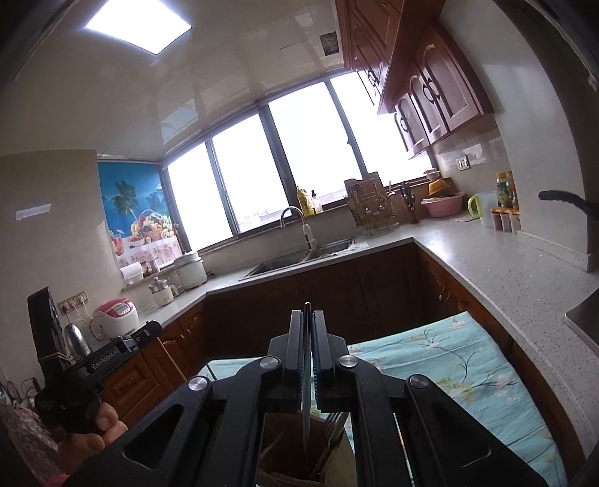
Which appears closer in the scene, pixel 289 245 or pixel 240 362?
pixel 240 362

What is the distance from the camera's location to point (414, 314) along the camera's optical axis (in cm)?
126.3

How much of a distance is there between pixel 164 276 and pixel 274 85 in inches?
76.28

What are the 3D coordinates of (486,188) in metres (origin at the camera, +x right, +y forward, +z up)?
(1.067, 0.993, 0.403)

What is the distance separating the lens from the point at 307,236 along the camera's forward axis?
171.1 centimetres

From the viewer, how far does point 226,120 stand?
74.99 inches

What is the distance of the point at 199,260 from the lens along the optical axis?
1.94 metres

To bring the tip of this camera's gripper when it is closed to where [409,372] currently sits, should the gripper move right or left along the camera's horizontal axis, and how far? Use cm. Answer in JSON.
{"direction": "right", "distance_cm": 20.5}

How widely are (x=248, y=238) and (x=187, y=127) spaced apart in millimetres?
1283

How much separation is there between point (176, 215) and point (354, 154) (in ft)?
6.38

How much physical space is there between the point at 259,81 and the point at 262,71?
14.8 centimetres

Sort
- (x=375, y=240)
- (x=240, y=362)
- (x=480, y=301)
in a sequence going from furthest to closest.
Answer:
(x=375, y=240) > (x=240, y=362) > (x=480, y=301)

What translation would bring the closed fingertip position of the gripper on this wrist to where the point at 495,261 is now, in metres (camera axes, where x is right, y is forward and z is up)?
(0.583, 0.398, 0.023)

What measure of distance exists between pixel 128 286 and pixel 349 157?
209.3cm

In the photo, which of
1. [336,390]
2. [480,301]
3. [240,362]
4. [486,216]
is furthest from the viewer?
[486,216]

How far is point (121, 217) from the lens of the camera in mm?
1566

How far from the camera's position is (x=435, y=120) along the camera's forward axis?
857mm

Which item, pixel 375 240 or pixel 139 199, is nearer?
pixel 375 240

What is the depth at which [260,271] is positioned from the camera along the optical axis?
1.76 metres

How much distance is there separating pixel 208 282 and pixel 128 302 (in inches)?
32.48

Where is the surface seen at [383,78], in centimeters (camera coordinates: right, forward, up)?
(44.5, 94.9, 99.7)

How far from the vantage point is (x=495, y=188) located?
89.2 centimetres

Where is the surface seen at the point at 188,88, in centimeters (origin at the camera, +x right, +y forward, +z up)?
(-85.4, 120.8, 124.7)

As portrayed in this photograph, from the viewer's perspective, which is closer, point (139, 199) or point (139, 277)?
point (139, 277)

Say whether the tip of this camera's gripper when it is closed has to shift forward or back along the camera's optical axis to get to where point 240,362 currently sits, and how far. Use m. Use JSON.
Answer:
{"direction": "forward", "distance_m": 0.484}

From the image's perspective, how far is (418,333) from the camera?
1.571ft

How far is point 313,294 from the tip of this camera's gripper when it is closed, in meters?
1.26
